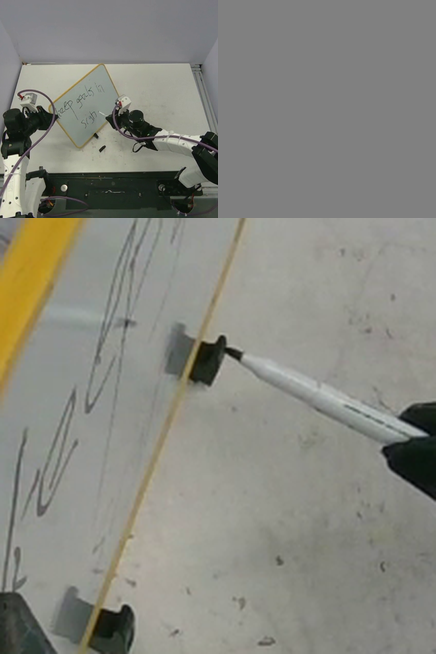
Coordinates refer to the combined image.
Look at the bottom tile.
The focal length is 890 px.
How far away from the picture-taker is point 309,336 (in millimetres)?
557

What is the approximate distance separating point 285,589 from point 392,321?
0.697 feet

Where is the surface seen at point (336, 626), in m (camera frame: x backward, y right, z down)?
(-0.494, 0.059, 0.101)

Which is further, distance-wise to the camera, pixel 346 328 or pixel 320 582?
pixel 346 328

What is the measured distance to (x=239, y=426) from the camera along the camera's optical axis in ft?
1.625

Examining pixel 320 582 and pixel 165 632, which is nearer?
pixel 165 632

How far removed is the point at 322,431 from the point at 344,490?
0.036 metres

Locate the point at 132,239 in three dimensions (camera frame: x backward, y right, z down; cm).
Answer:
(-16.0, -1.5, -3.4)

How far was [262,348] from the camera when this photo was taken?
0.527 meters

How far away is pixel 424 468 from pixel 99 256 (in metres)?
0.223

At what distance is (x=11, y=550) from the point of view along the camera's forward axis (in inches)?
5.39

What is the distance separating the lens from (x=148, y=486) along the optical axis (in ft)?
1.447

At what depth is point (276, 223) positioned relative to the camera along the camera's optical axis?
572 millimetres

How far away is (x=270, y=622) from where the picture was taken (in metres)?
0.464

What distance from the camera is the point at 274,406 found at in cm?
51.8

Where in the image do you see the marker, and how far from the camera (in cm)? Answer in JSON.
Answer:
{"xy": [320, 400], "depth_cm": 35.0}

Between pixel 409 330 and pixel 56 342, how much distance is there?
20.51 inches

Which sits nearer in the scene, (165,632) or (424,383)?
(165,632)
